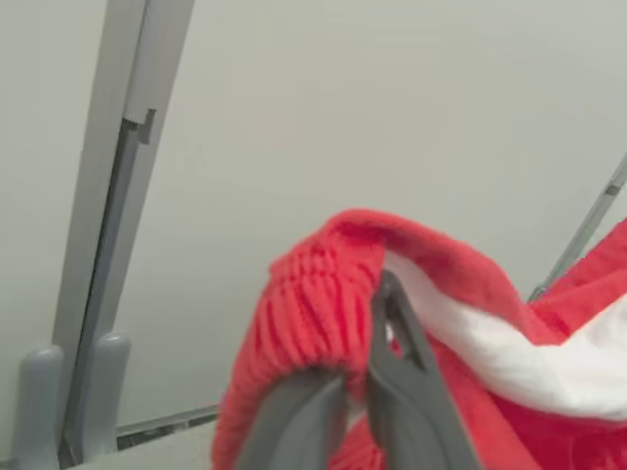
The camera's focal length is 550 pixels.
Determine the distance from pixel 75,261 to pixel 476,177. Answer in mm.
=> 577 mm
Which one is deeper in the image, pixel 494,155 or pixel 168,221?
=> pixel 494,155
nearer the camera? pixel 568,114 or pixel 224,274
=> pixel 224,274
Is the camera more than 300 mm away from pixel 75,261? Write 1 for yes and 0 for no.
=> 1
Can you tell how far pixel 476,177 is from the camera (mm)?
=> 845 mm
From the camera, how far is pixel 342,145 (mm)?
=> 656 mm
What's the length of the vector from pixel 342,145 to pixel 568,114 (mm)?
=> 467 mm
